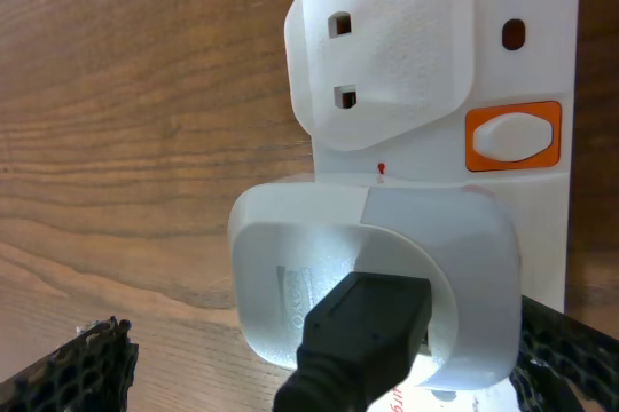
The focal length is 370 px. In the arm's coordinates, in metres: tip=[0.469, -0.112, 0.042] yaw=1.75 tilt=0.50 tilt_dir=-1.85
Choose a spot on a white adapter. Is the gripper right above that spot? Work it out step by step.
White adapter: pixel (431, 79)
Where the gripper would land: (298, 340)
Error right in the picture ≈ 0.025 m
Error up in the picture ≈ 0.065 m
Picture right, in the arm's axes = (cos(yaw), sin(yaw)) = (cos(1.75), sin(1.75)) = (-0.178, 0.984)
Picture up, in the arm's axes = (-sin(yaw), cos(yaw)) = (-0.984, -0.178)
Move = error right * picture right + error up * picture up = 0.025 * (-0.178, 0.984) + 0.065 * (-0.984, -0.178) = (-0.068, 0.013) m
New position = tip + move = (0.469, -0.112) + (-0.068, 0.013) = (0.401, -0.099) m
Length of the move = sqrt((-0.068)^2 + 0.013^2) = 0.069 m
Lined up (within 0.02 m)? 0.069 >= 0.02, so no
